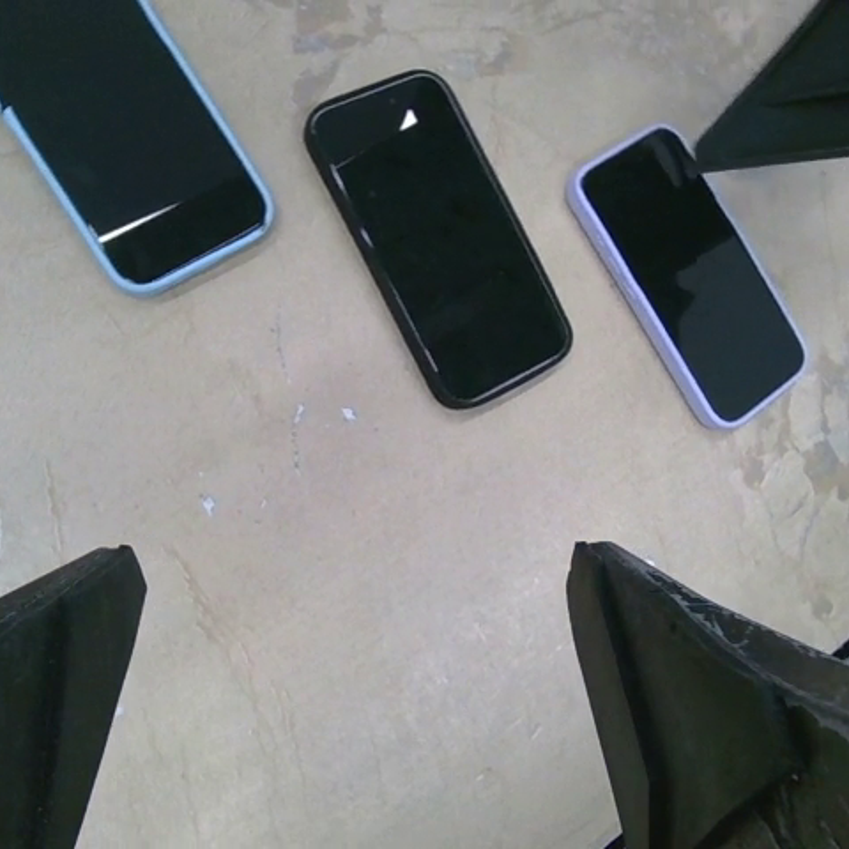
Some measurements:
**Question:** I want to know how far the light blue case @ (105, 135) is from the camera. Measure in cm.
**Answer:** 30.5 centimetres.

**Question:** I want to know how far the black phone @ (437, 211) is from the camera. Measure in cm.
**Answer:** 34.6 centimetres.

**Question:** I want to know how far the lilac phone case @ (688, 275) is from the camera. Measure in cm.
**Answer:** 38.2 centimetres.

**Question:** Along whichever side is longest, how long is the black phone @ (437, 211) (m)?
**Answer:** 0.153 metres.

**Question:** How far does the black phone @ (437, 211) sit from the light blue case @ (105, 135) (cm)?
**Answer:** 14.4 centimetres.

